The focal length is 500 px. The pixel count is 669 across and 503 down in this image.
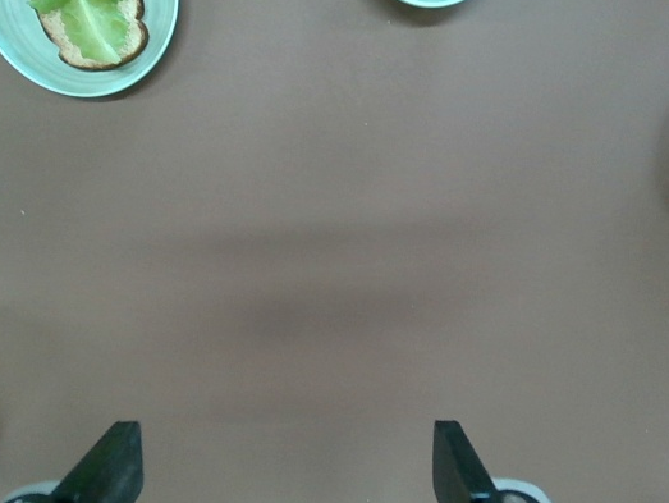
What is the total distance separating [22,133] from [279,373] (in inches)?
15.35

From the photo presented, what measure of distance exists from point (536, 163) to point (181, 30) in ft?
1.299

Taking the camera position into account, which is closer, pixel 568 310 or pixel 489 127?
pixel 489 127

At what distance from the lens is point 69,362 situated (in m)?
0.585

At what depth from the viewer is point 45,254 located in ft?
1.813

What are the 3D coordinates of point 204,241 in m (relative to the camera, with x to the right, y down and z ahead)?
(-0.146, -0.012, 0.549)

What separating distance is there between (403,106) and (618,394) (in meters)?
0.425

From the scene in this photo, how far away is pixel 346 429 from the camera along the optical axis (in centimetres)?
60.8

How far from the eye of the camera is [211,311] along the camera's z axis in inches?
22.40

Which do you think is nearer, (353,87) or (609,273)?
(353,87)

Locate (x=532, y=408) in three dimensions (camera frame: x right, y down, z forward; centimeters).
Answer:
(23.8, 18.9, 60.2)

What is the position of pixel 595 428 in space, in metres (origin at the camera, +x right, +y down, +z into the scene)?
(0.316, 0.214, 0.609)

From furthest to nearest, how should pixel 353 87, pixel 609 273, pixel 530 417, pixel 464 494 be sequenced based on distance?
pixel 530 417 → pixel 609 273 → pixel 353 87 → pixel 464 494

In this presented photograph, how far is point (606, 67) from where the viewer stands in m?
0.508

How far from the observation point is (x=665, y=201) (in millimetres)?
542

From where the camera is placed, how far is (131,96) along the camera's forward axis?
51.2 cm

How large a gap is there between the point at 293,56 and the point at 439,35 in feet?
0.490

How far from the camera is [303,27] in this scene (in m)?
0.497

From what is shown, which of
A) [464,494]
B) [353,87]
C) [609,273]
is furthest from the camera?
[609,273]

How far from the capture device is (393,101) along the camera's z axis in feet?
1.688

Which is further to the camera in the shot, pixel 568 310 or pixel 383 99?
pixel 568 310

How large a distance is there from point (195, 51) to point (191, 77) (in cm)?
2.6

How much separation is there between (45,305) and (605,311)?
648 mm
